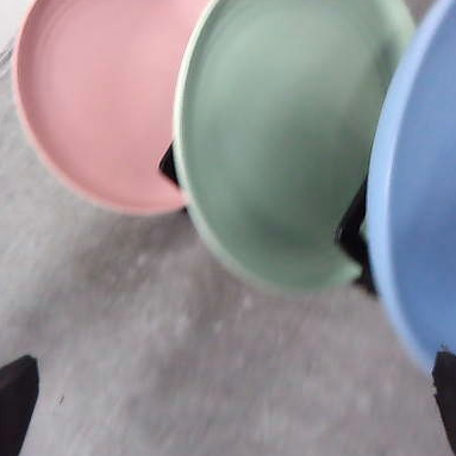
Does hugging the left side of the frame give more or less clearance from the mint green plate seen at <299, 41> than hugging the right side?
More.
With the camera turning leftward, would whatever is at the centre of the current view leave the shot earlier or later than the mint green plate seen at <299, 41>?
Later.
